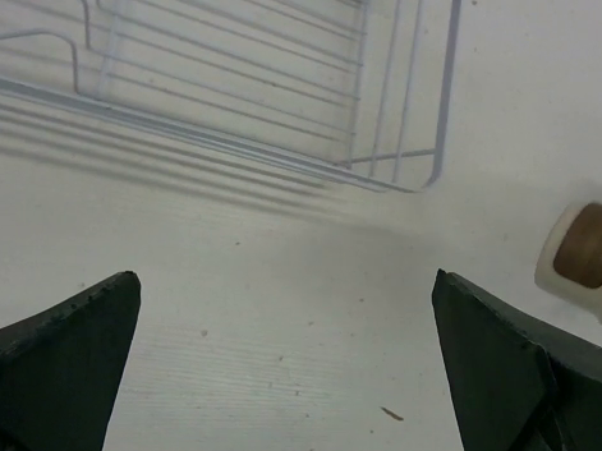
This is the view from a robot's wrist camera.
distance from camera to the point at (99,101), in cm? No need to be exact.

approx. 35 cm

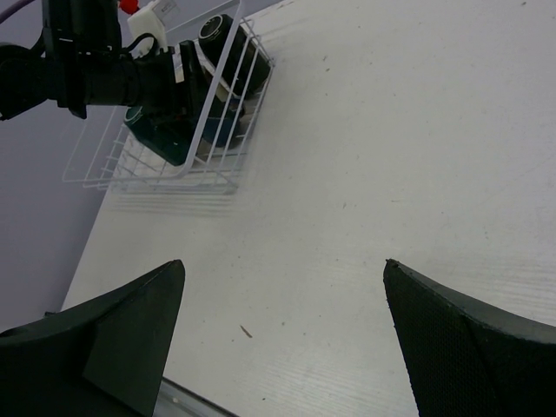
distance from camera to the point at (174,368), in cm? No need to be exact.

approx. 48 cm

